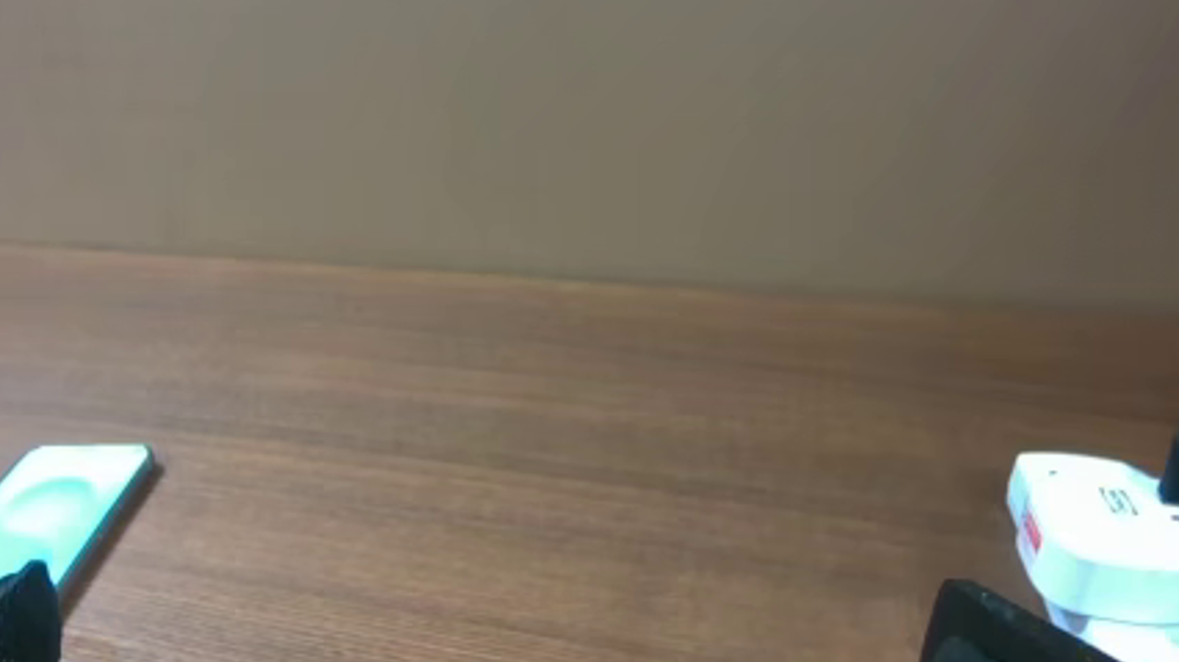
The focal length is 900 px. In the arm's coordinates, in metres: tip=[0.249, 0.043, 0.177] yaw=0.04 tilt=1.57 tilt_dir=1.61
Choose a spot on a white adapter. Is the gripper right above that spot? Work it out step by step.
White adapter: pixel (1144, 560)
Going straight down, the gripper lands: below the image
Offset right in the image ≈ 0.207 m
Offset up in the image ≈ 0.157 m
Image right, in the arm's axes = (cos(yaw), sin(yaw)) = (cos(0.04), sin(0.04)) = (0.999, 0.040)
Image up, in the arm's axes = (-sin(yaw), cos(yaw)) = (-0.040, 0.999)
Move = offset right × image right + offset up × image up = 0.207 × (0.999, 0.040) + 0.157 × (-0.040, 0.999) = (0.201, 0.165) m
Target = tip + move = (0.249, 0.043) + (0.201, 0.165) = (0.450, 0.208) m
Distance to move = √(0.201² + 0.165²) = 0.260 m
Lined up (within 0.02 m)? 0.260 ≥ 0.02, so no
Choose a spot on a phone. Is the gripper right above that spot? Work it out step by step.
Phone: pixel (53, 505)
Going straight down, the gripper lands: below the image
Offset right in the image ≈ -0.210 m
Offset up in the image ≈ 0.263 m
Image right, in the arm's axes = (cos(yaw), sin(yaw)) = (cos(0.04), sin(0.04)) = (0.999, 0.040)
Image up, in the arm's axes = (-sin(yaw), cos(yaw)) = (-0.040, 0.999)
Move = offset right × image right + offset up × image up = -0.210 × (0.999, 0.040) + 0.263 × (-0.040, 0.999) = (-0.220, 0.254) m
Target = tip + move = (0.249, 0.043) + (-0.220, 0.254) = (0.029, 0.297) m
Distance to move = √((-0.220)² + 0.254²) = 0.336 m
Lined up (within 0.02 m)? 0.336 ≥ 0.02, so no
